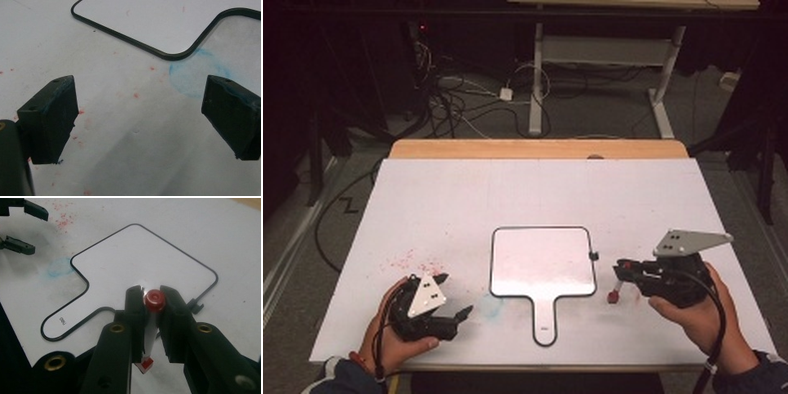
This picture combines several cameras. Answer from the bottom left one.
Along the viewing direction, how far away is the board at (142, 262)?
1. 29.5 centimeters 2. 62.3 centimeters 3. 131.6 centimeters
1

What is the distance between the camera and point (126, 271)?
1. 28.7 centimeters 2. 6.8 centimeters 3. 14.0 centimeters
1

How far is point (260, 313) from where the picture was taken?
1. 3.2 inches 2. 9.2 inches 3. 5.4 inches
2

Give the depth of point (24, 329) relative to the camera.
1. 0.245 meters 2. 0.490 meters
1

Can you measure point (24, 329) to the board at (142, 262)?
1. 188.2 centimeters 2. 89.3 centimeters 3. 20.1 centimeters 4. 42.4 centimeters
3

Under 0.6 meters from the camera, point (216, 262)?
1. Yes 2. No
1

